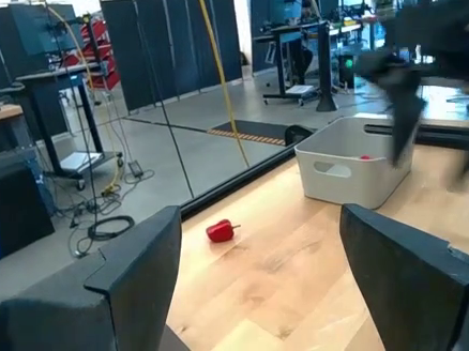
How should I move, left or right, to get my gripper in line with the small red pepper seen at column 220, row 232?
left

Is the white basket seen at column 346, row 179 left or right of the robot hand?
right

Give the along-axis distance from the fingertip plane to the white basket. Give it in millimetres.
364 millimeters

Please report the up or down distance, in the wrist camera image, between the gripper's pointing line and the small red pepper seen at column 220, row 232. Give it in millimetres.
down 203 millimeters

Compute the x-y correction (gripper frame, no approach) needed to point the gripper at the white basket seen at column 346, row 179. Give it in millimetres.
right 160 millimeters; down 138 millimeters

